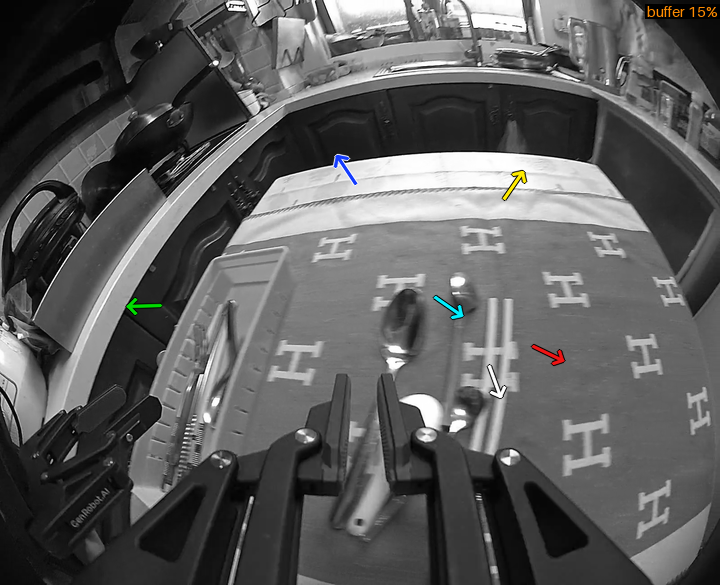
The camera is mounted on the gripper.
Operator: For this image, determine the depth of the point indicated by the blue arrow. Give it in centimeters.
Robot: 88.6 centimetres.
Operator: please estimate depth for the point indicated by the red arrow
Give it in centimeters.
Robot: 18.4 centimetres.
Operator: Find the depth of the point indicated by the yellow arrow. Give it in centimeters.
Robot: 34.7 centimetres.
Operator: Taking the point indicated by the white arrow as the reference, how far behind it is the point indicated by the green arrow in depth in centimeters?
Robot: 14.5 centimetres.
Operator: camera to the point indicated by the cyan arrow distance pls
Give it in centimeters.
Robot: 23.0 centimetres.
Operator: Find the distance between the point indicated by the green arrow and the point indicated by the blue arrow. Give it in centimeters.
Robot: 83.6 centimetres.
